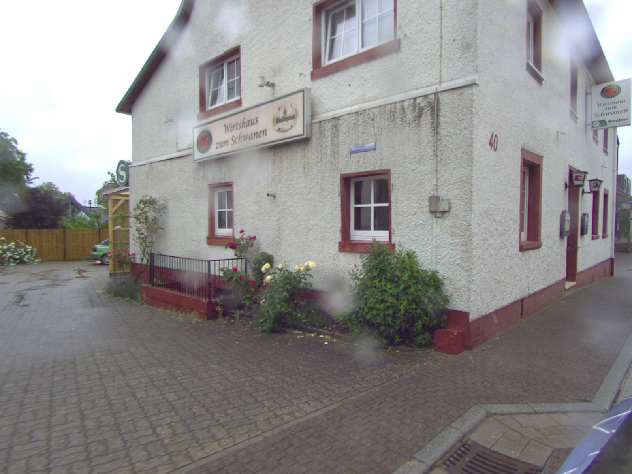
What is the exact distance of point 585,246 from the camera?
10.5 m

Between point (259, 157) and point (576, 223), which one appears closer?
point (259, 157)

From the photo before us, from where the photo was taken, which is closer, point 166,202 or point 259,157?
point 259,157

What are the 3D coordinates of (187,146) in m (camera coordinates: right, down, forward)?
(-3.16, -2.14, 9.43)

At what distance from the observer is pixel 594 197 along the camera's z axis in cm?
1139

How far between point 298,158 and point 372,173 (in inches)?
57.2

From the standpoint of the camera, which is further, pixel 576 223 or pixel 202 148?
pixel 576 223

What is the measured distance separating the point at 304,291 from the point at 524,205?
3.75 m

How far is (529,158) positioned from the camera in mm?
6791

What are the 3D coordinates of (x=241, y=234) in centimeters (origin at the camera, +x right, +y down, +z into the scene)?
(-148, -5, 765)

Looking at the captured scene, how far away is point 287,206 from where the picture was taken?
7080 mm

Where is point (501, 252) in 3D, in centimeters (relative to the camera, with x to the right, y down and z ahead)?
(261, 21, 572)

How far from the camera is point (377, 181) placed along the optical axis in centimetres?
617

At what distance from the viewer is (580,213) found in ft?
33.3

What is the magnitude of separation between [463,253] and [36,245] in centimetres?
2448

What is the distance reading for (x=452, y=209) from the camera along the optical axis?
16.9 ft

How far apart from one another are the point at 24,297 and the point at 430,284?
1048 centimetres

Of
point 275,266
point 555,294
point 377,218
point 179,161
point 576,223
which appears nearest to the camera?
point 377,218

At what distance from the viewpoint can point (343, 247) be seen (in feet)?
20.5

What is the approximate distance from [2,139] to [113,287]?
221 feet

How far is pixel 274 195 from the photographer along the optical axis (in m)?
7.28

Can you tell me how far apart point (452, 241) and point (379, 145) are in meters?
1.70

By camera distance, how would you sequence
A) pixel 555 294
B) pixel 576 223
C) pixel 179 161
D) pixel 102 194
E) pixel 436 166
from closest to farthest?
pixel 436 166 < pixel 555 294 < pixel 179 161 < pixel 576 223 < pixel 102 194
